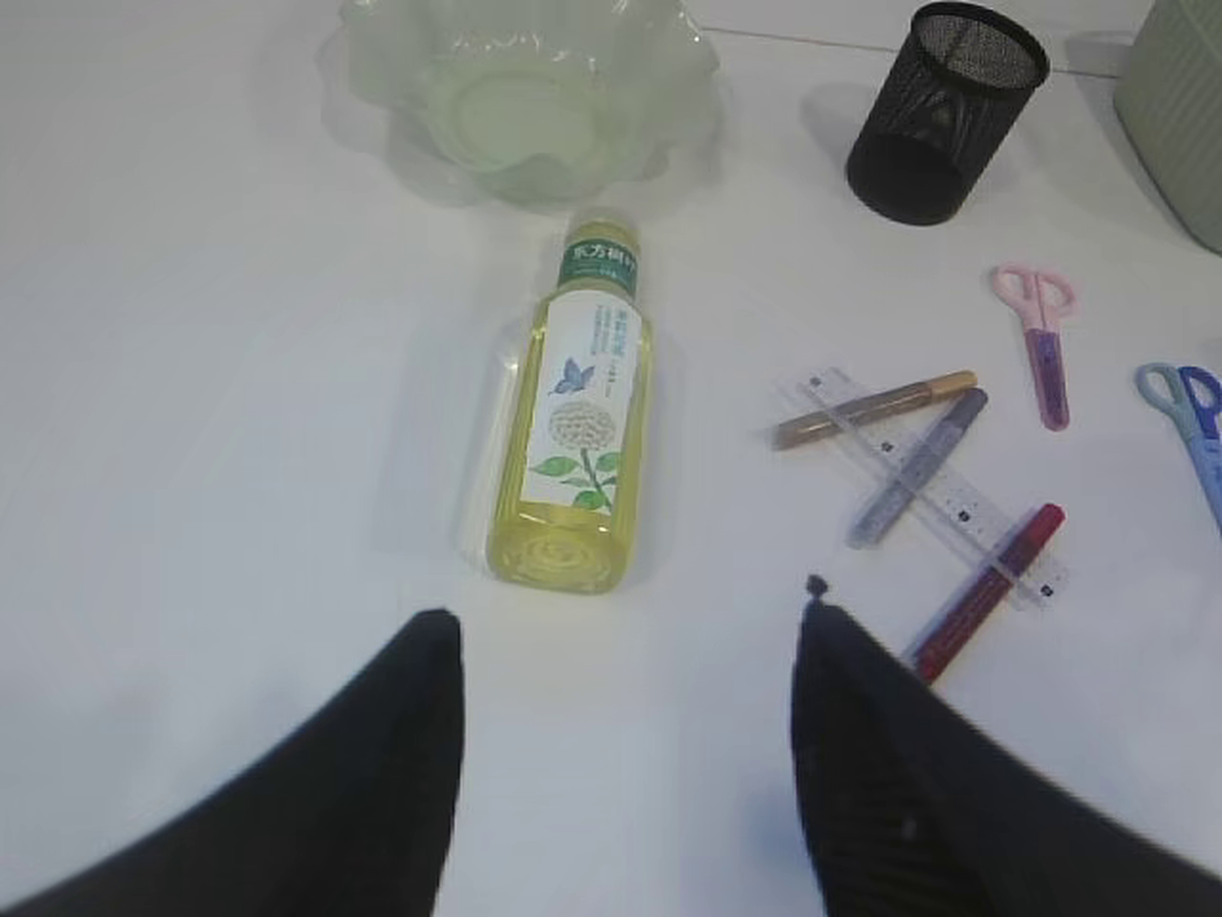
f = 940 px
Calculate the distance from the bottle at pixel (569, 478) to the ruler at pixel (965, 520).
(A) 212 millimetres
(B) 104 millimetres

(A) 212 millimetres

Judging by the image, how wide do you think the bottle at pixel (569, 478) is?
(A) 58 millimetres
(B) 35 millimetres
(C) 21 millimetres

(A) 58 millimetres

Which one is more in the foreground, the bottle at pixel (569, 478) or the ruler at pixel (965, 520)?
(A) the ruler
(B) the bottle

(B) the bottle

